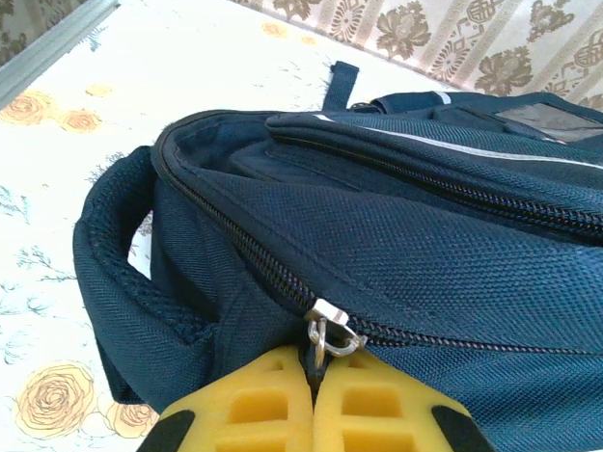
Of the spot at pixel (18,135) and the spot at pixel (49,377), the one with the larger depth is the spot at pixel (18,135).
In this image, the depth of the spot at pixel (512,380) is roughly 10.1 cm.
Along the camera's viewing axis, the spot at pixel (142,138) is 30.0 cm out.
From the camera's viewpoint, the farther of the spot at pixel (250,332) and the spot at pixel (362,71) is the spot at pixel (362,71).
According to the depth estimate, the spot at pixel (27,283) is 22.1 cm from the camera.
